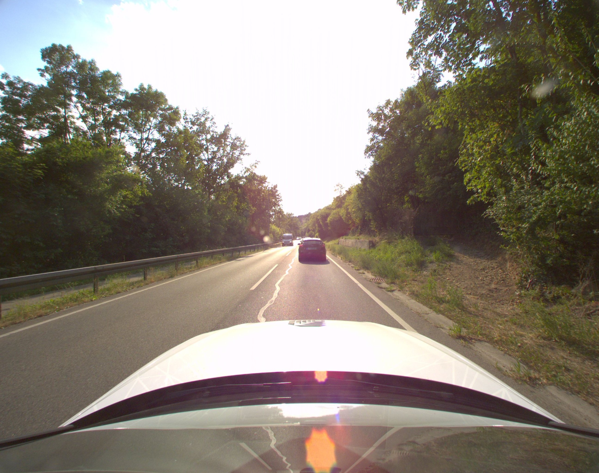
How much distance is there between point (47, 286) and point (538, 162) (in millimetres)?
10256

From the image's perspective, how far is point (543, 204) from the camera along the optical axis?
13.5 ft

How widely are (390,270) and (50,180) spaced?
12.5 meters

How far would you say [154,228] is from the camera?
14.5 m

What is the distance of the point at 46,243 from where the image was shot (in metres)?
7.98

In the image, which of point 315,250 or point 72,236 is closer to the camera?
point 72,236

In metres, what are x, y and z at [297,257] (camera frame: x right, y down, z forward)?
(-0.48, 1.64, 16.47)

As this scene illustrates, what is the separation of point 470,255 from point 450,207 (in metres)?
3.62

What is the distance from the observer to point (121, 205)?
10.7 metres

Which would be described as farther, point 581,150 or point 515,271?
point 515,271

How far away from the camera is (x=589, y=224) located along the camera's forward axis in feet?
11.1

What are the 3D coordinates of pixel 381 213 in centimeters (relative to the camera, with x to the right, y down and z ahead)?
(639, -173, 1842)

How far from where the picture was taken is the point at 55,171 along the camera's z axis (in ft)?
26.2

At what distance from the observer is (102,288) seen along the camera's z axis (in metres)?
6.47

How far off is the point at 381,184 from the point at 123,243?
19.6 meters

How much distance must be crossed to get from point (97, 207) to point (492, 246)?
14.6m

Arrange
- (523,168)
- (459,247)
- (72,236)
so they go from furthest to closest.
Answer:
(459,247)
(72,236)
(523,168)

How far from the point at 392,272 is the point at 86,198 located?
1297cm

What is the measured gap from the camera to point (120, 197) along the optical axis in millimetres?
10301

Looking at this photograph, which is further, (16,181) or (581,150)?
(16,181)

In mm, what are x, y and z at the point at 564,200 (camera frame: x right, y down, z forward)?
(4047, -532, 3477)

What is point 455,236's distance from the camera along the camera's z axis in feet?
39.2

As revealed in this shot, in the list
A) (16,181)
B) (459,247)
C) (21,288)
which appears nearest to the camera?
(21,288)
